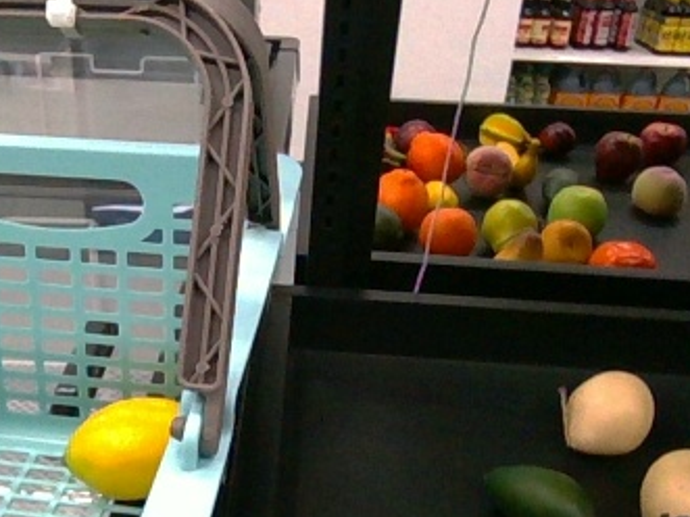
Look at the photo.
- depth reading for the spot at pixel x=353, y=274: 0.944 m
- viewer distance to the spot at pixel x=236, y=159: 0.222 m
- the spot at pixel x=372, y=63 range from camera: 0.841 m
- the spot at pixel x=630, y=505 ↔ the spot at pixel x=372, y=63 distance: 0.475 m
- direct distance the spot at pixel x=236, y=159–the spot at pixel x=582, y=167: 1.463 m
